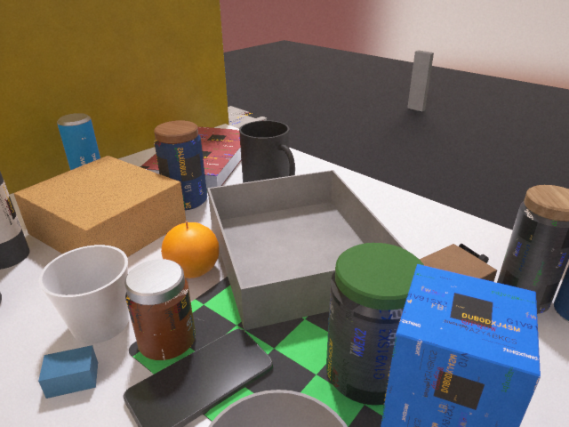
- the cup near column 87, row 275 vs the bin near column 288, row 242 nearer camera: the cup
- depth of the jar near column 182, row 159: 70.2 centimetres
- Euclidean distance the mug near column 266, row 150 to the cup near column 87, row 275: 34.7 centimetres
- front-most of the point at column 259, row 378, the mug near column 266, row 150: the point at column 259, row 378
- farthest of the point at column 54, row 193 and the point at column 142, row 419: the point at column 54, row 193
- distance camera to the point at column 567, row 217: 46.3 centimetres
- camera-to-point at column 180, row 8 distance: 91.6 centimetres
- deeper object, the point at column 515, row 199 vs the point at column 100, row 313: the point at column 515, row 199
